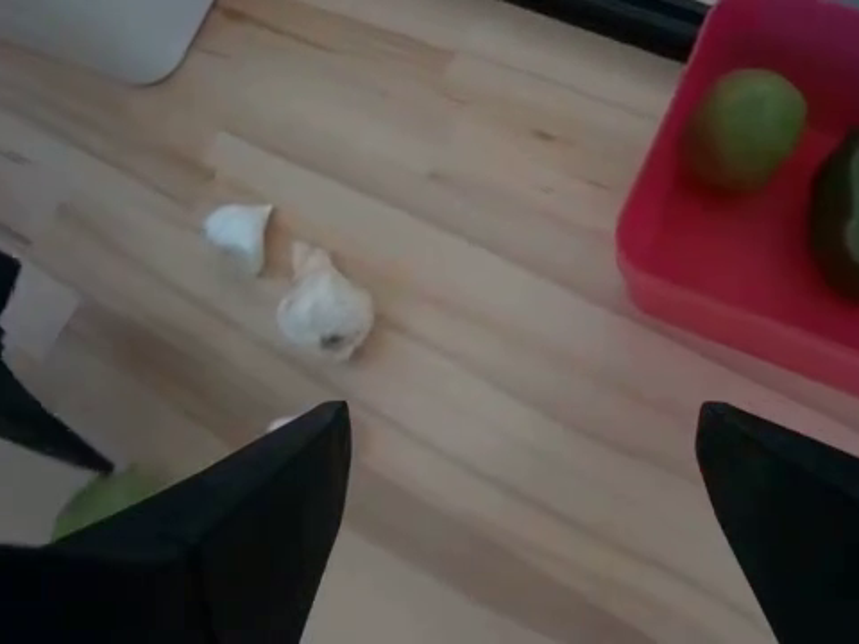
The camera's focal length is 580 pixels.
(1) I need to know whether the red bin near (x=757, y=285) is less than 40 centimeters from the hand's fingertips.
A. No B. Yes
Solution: B. Yes
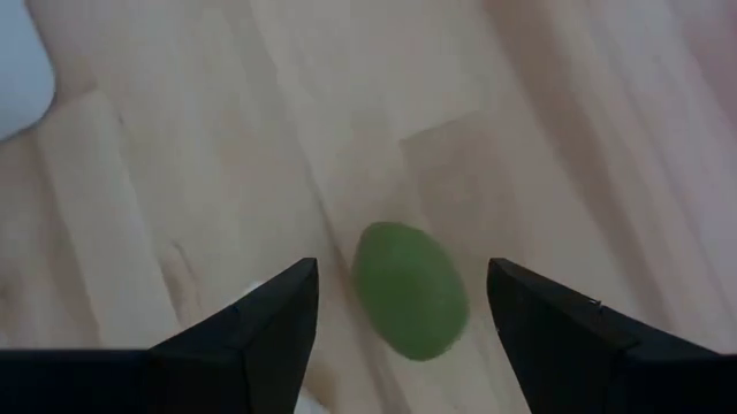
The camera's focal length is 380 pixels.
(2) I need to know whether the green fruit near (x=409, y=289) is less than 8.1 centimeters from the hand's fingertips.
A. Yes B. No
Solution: A. Yes
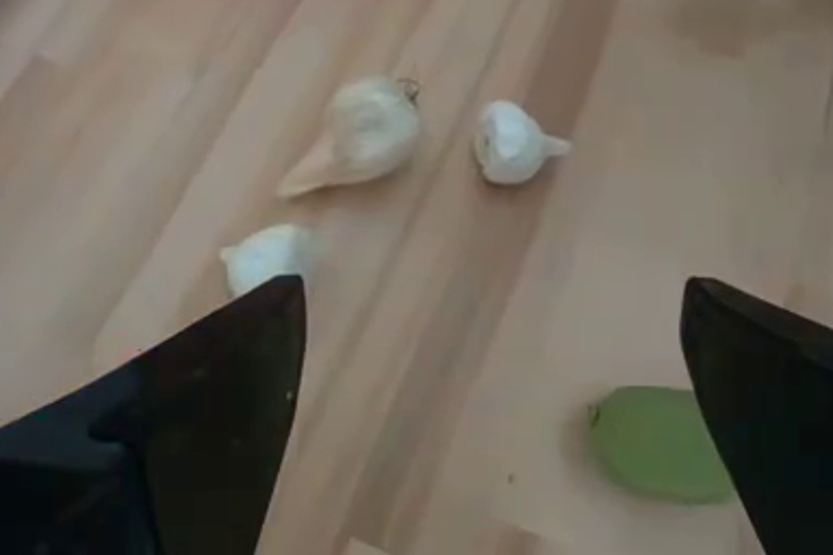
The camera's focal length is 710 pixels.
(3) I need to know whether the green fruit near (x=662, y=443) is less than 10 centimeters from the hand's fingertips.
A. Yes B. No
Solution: B. No
